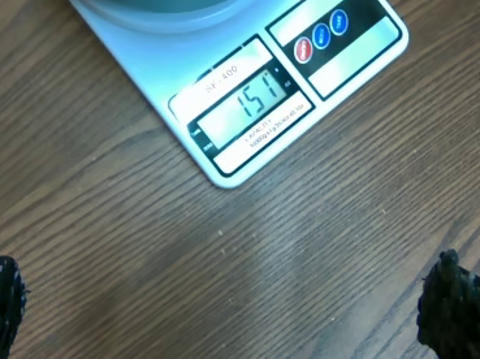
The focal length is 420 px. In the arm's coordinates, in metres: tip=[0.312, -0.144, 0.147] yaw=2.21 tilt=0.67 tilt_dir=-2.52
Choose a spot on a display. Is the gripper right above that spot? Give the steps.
Display: pixel (245, 106)
Spot straight below the gripper: (225, 248)
Offset right in the picture ≈ 0.011 m
Offset up in the picture ≈ 0.080 m
Picture right, in the arm's axes = (cos(yaw), sin(yaw)) = (cos(2.21), sin(2.21)) = (-0.597, 0.803)
Picture up, in the arm's axes = (-sin(yaw), cos(yaw)) = (-0.803, -0.597)
Move = offset right × picture right + offset up × picture up = 0.011 × (-0.597, 0.803) + 0.080 × (-0.803, -0.597) = (-0.071, -0.039) m
Goal = tip + move = (0.312, -0.144) + (-0.071, -0.039) = (0.241, -0.183) m
Distance to move = √((-0.071)² + (-0.039)²) = 0.081 m
Lined up (within 0.02 m)? 0.081 ≥ 0.02, so no
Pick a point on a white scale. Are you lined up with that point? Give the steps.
White scale: pixel (245, 66)
Spot straight below the gripper: (225, 248)
Offset right in the picture ≈ 0.011 m
Offset up in the picture ≈ 0.103 m
Picture right, in the arm's axes = (cos(yaw), sin(yaw)) = (cos(2.21), sin(2.21)) = (-0.597, 0.803)
Picture up, in the arm's axes = (-sin(yaw), cos(yaw)) = (-0.803, -0.597)
Move = offset right × picture right + offset up × picture up = 0.011 × (-0.597, 0.803) + 0.103 × (-0.803, -0.597) = (-0.089, -0.053) m
Goal = tip + move = (0.312, -0.144) + (-0.089, -0.053) = (0.223, -0.197) m
Distance to move = √((-0.089)² + (-0.053)²) = 0.104 m
Lined up (within 0.02 m)? 0.104 ≥ 0.02, so no
